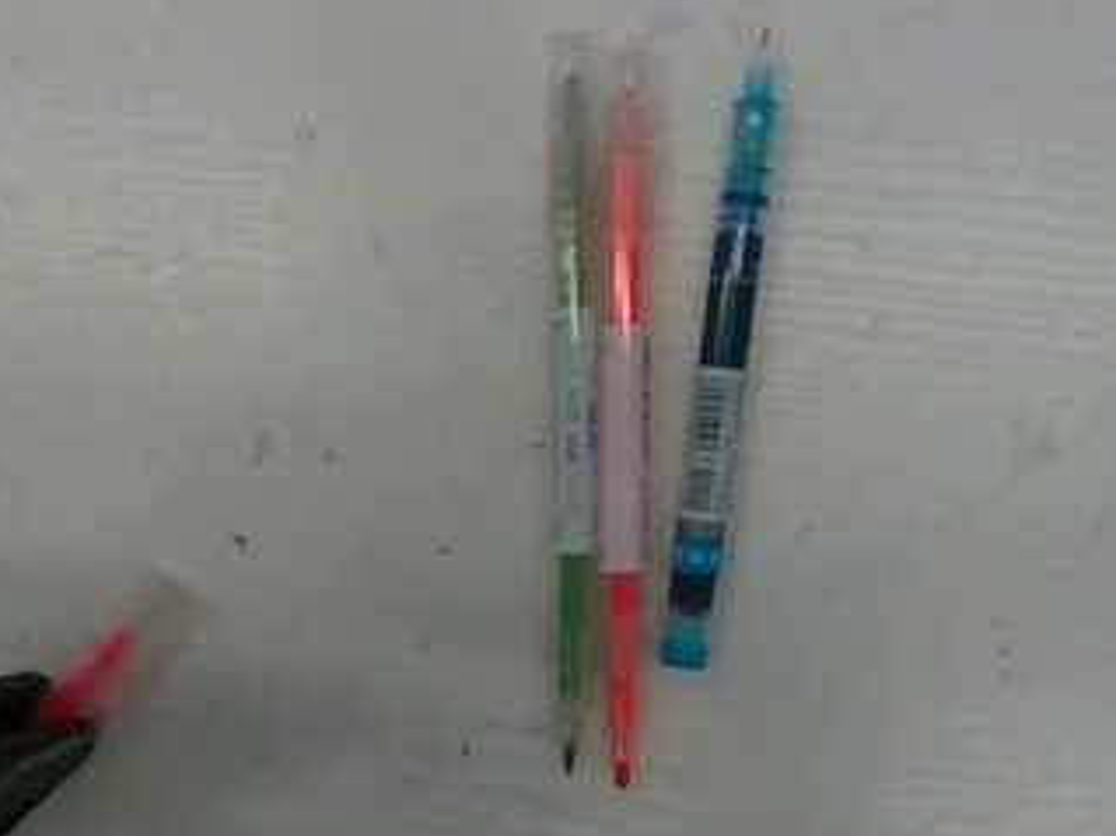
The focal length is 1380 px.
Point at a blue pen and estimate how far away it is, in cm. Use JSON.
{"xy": [736, 257], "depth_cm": 26.1}
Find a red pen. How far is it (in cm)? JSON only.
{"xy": [627, 152], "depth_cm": 26.4}
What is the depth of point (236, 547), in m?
0.298
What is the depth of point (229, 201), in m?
0.289
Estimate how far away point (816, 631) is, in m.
0.274
